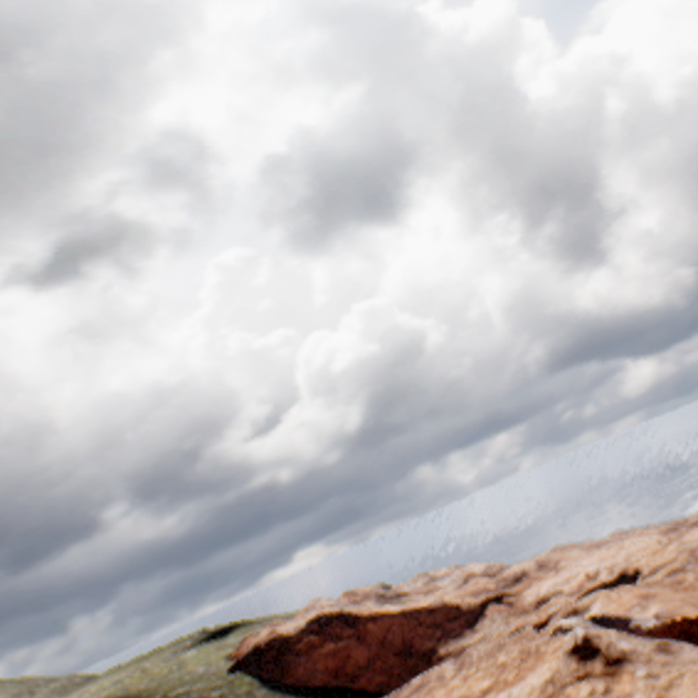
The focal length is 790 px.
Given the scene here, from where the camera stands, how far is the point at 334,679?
88042mm

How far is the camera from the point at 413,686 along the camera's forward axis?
74.3 meters

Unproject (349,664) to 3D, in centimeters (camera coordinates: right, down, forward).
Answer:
(162, 2966, 8846)

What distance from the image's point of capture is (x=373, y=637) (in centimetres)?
8883

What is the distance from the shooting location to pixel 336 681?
8791 centimetres

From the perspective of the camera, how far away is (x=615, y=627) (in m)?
69.6

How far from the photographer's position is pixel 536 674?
66.1 metres

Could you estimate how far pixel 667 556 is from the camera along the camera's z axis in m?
81.2

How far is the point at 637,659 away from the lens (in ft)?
196

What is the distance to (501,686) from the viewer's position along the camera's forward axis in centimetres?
6750
